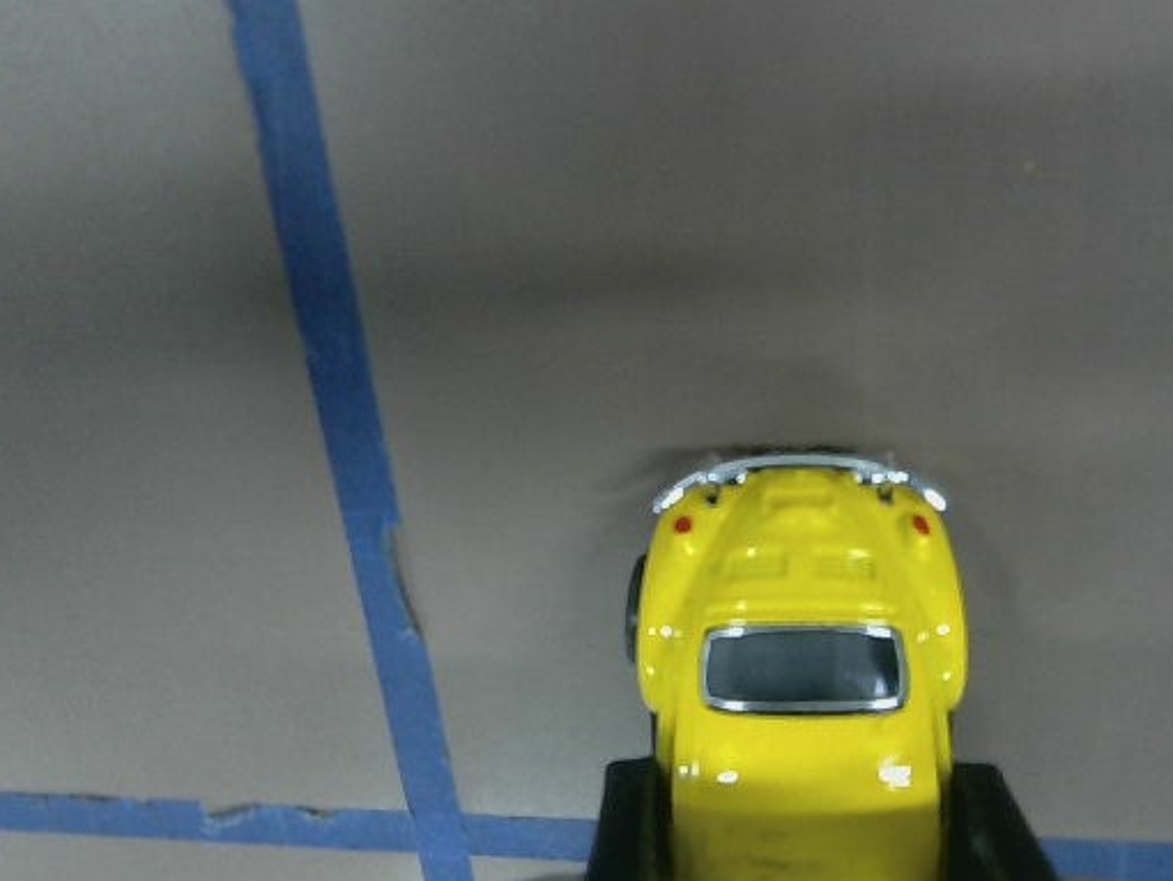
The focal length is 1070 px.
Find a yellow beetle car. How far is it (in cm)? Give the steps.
Location: (794, 626)
Endpoints: (654, 722), (948, 722)
Size in pixels = 948 − 654 = 294 px
Actual size ≈ 3.9 cm
Depth = focal length × actual size / size in pixels = 1070 × 3.9 / 294 = 14.2 cm
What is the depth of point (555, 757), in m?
0.19
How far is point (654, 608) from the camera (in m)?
0.15
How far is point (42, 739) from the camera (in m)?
0.20
